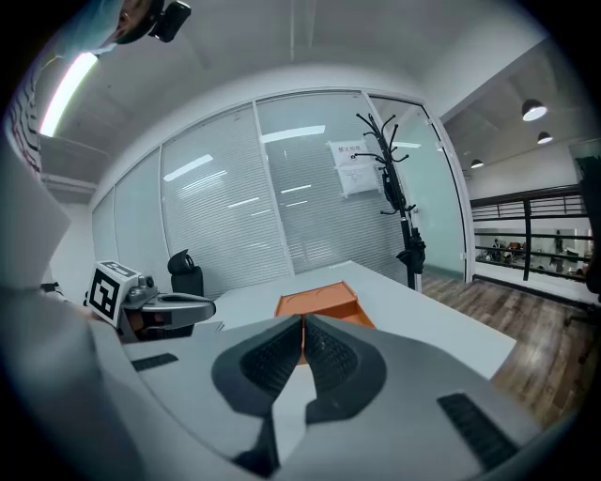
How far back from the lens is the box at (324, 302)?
0.403 m.

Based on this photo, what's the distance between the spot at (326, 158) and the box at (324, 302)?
1.072 m.

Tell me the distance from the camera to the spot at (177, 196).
1.019 m.

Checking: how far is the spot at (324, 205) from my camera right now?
1.053 m.

